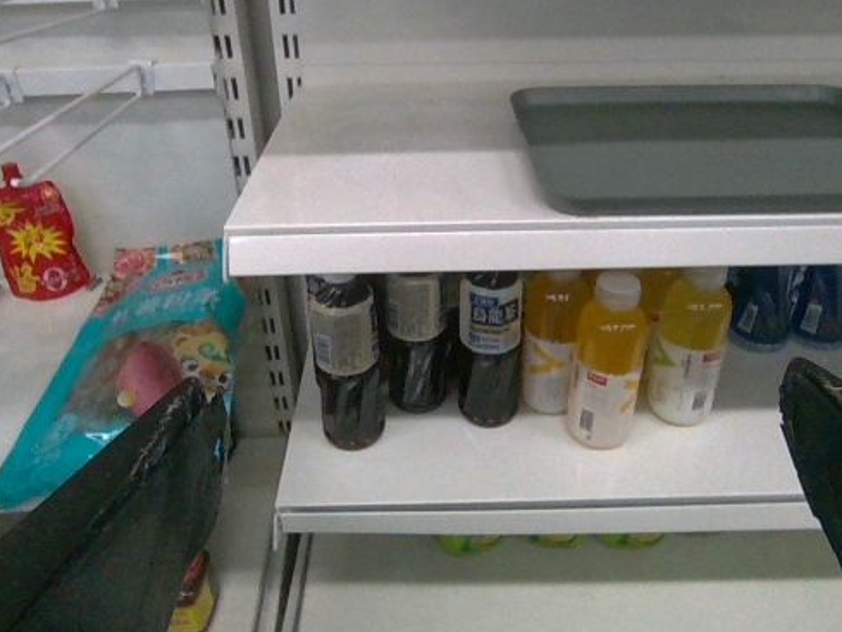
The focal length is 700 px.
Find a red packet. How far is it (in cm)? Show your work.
Location: (30, 241)
Edges: (3, 165), (59, 296)
Span in the image = sqrt((59 - 3)^2 + (296 - 165)^2) = 142 px
True span: about 17.1 cm
Distance from the camera = focal length * true span / span in the image = 700 * 17.1 / 142 = 84.3 cm
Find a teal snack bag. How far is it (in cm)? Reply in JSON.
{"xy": [126, 360], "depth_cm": 67.9}
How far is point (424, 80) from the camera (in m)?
0.790
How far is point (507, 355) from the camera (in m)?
0.684
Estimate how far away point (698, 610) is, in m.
0.808
